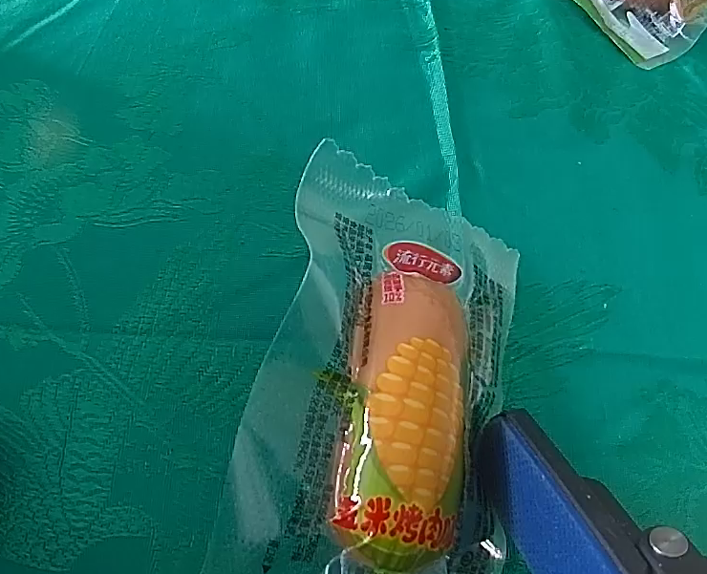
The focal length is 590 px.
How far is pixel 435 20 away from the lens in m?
0.206

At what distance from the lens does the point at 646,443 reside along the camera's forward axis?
0.128m

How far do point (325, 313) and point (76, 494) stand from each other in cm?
6.4

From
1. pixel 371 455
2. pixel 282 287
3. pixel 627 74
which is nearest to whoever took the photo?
pixel 371 455

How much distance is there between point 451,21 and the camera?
20.8 centimetres

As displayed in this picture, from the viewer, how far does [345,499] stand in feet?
0.326

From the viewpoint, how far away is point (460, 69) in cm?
19.0

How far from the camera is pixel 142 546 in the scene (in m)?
0.098

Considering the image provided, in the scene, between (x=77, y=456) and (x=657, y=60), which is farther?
(x=657, y=60)

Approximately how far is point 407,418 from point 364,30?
14.4 centimetres

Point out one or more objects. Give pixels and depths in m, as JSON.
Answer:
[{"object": "green bedspread", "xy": [124, 46], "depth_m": 0.171}, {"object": "corn sausage packet", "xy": [399, 428], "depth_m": 0.104}]

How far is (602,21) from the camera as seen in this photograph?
22.8 centimetres

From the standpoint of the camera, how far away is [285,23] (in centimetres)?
19.0

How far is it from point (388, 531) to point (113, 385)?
0.062 metres

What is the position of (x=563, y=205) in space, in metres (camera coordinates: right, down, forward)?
(0.062, -0.022, 0.164)

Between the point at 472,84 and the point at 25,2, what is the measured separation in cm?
16.8

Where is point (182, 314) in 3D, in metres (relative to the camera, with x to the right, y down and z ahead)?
(-0.037, 0.006, 0.125)

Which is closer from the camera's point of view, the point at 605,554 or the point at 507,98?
the point at 605,554
